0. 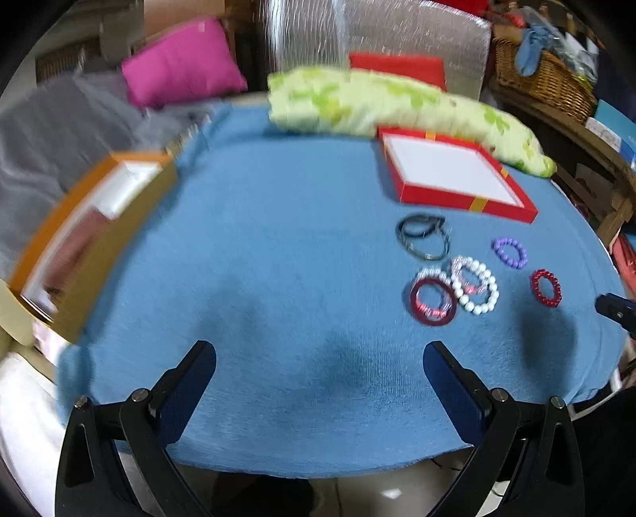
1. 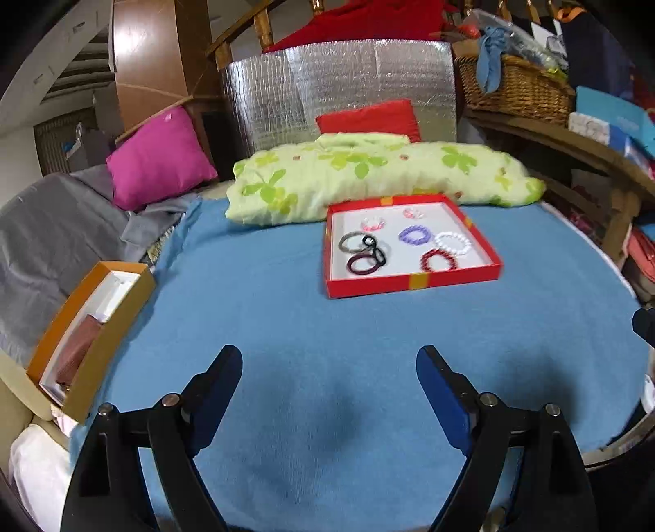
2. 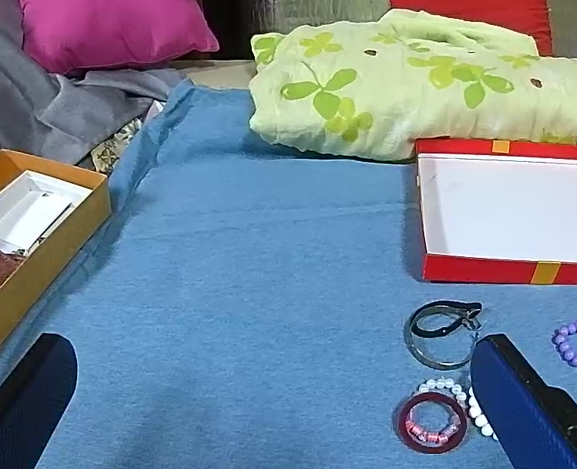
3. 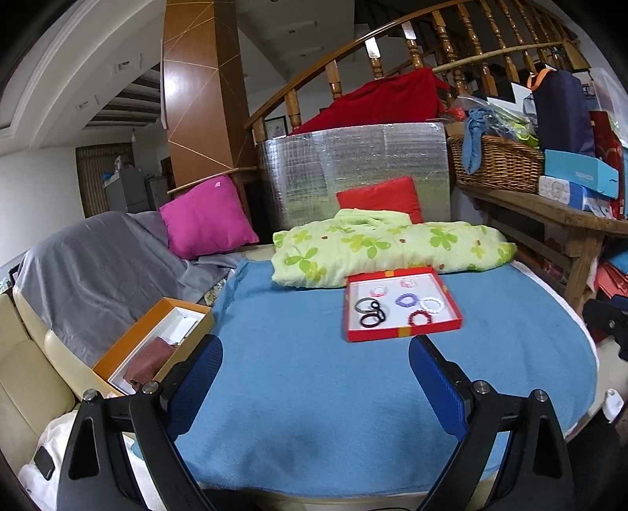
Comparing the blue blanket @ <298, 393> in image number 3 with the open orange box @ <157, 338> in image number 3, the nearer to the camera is the blue blanket.
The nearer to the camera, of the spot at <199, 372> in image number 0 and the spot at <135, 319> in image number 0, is the spot at <199, 372> in image number 0.
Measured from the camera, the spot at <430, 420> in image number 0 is 15.8 cm away.
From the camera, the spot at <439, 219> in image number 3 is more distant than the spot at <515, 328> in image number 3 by 76.7 cm.
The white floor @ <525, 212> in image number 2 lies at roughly 50.3 cm from the camera.
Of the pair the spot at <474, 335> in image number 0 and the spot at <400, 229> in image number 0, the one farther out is the spot at <400, 229> in image number 0.
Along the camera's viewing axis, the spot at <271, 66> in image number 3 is 276.0 cm out.
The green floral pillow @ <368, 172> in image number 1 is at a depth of 47.0 cm.
